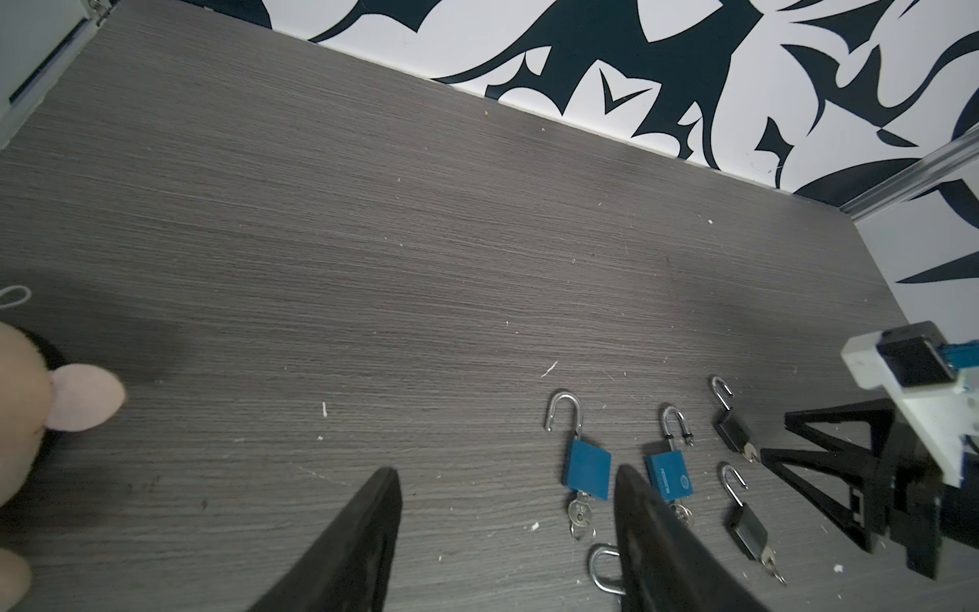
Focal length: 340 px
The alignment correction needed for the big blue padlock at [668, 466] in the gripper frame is 5.9 in to the right and 7.0 in down.
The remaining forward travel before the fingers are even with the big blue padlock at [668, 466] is 5.7 in.
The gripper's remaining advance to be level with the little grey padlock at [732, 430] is 7.6 in.
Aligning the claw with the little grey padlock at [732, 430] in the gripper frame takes 9.5 in to the right and 7.5 in down.
